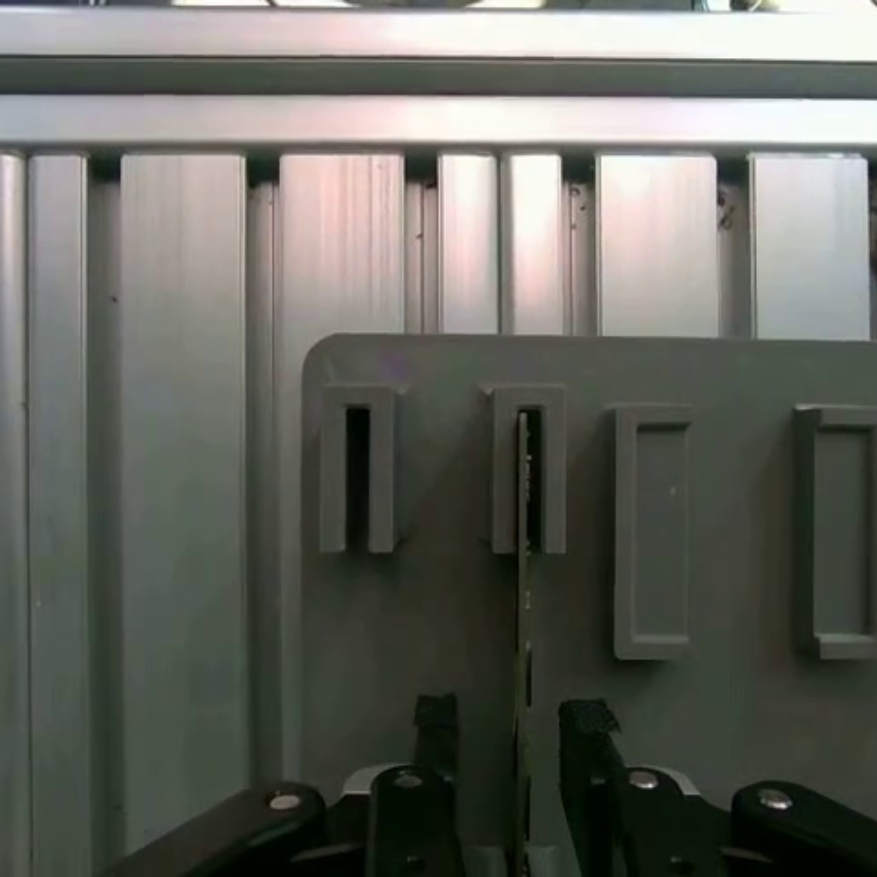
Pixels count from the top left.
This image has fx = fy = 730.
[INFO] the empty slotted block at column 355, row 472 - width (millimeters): 16
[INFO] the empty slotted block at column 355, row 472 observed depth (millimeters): 156
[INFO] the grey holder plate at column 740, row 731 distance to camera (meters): 0.18
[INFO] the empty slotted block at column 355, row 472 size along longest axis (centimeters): 3
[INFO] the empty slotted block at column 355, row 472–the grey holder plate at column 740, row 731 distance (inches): 4
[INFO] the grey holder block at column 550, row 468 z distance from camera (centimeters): 15
